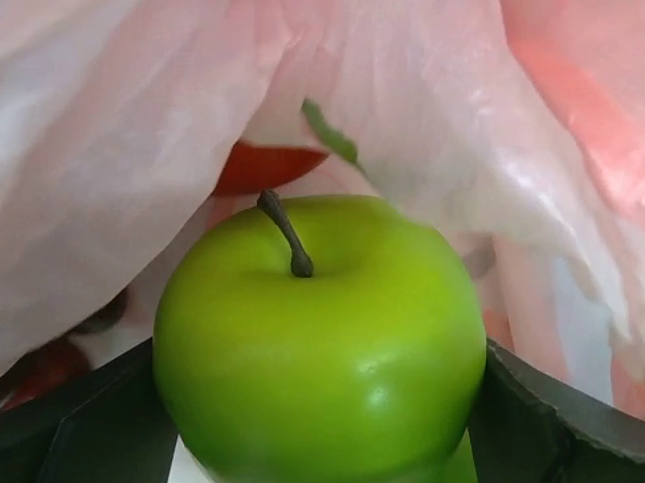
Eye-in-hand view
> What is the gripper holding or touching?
A green apple
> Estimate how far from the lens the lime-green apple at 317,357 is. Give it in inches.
3.7 inches
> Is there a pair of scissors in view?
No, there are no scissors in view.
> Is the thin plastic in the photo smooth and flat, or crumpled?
Crumpled
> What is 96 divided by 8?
12
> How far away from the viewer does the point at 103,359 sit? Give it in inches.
6.4 inches
